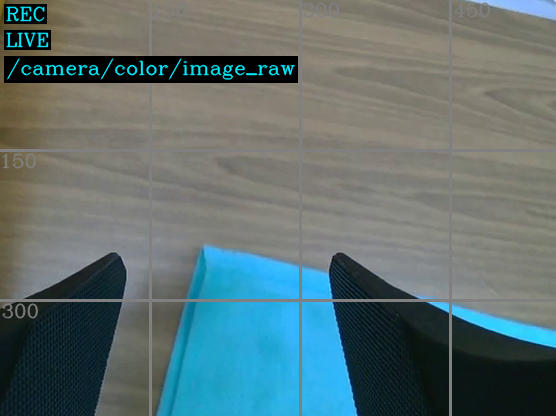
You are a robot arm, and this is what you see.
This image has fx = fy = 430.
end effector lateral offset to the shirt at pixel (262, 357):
1.6 centimeters to the right
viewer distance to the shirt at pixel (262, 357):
21.5 centimeters
